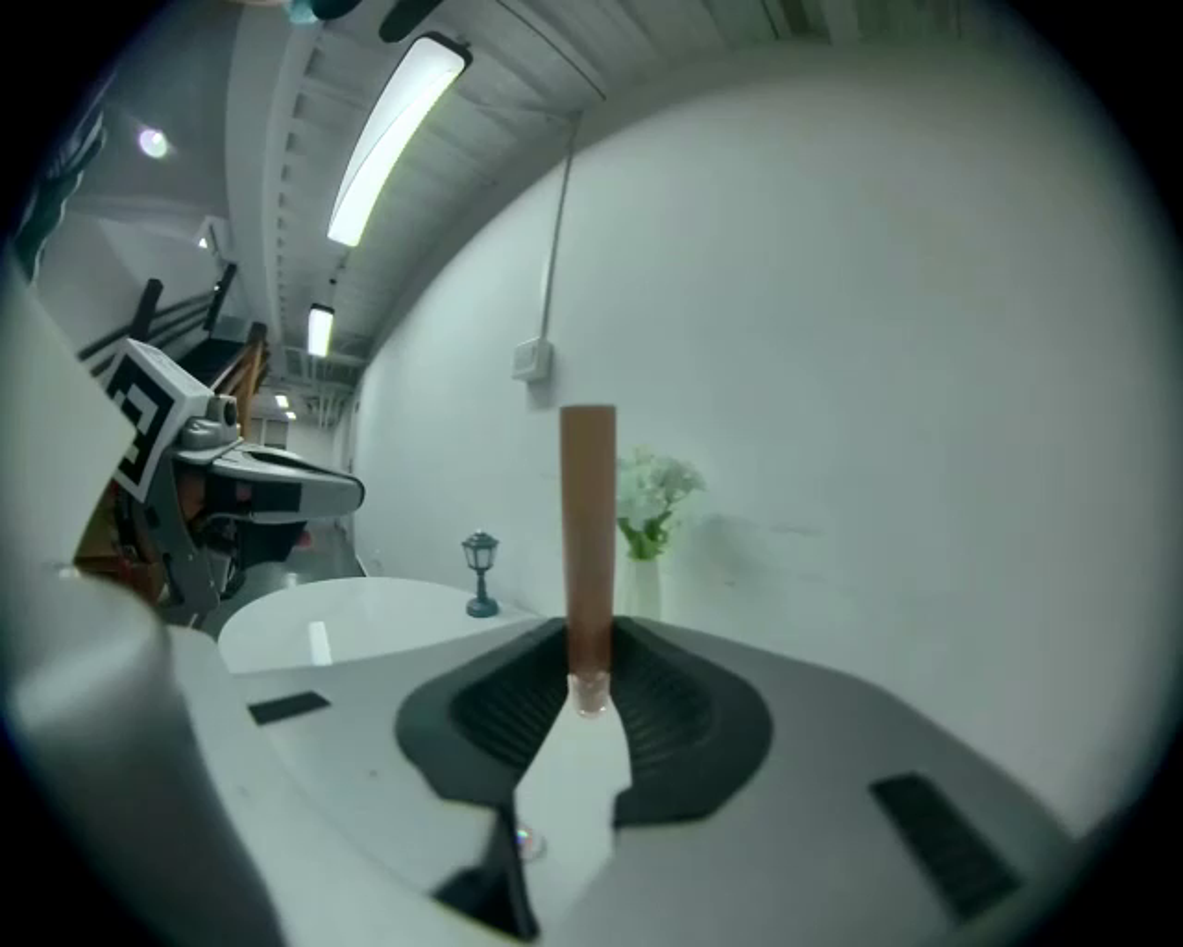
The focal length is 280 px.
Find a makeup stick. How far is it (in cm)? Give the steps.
Position in the image: (586, 535)
Edges: (564, 560), (614, 560)
Span in pixels = 614 − 564 = 50 px
Real span ≈ 1.7 cm
Depth = focal length × real span ÷ span in pixels = 280 × 1.7 ÷ 50 = 9.5 cm
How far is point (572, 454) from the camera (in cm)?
8.2
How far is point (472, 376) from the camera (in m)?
0.826
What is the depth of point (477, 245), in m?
0.954
